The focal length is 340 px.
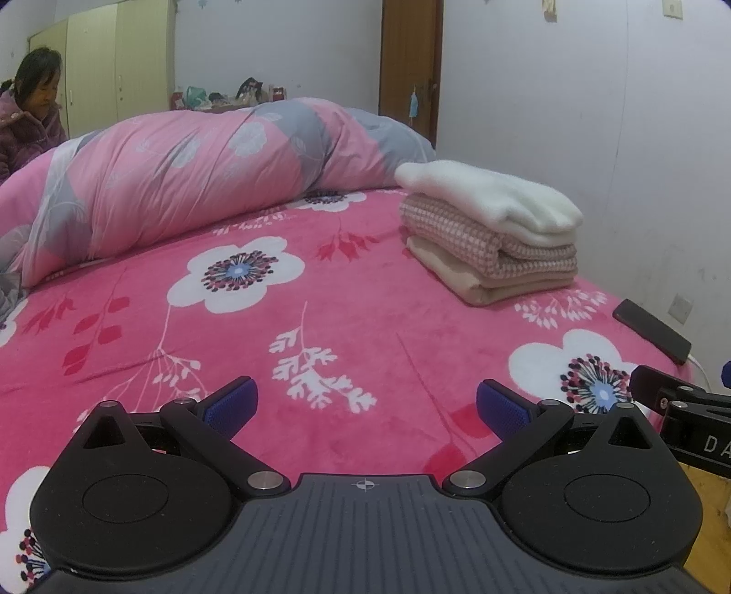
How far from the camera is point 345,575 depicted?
0.120ft

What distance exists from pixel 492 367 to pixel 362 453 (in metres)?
0.182

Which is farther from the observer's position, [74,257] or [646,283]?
[646,283]

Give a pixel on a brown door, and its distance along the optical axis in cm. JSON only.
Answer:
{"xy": [410, 64], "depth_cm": 184.4}

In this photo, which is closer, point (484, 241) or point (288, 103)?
point (484, 241)

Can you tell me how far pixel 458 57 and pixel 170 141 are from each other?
5.379ft

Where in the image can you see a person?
(32, 114)

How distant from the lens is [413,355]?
395 mm

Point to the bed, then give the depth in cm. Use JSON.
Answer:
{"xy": [320, 320], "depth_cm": 45.4}

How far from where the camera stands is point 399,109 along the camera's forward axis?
2123 mm

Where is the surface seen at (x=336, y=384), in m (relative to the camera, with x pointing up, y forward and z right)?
(-0.087, 0.348, -0.031)

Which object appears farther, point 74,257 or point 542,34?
point 542,34

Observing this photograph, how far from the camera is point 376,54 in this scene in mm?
2181

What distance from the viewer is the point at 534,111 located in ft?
3.933

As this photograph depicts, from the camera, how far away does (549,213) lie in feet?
1.508

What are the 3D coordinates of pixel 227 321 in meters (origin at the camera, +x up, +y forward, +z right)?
(-0.028, 0.446, -0.192)

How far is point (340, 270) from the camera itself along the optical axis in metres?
0.570

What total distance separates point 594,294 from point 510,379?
305 millimetres

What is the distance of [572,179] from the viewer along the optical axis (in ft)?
3.739

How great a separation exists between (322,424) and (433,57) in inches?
82.56
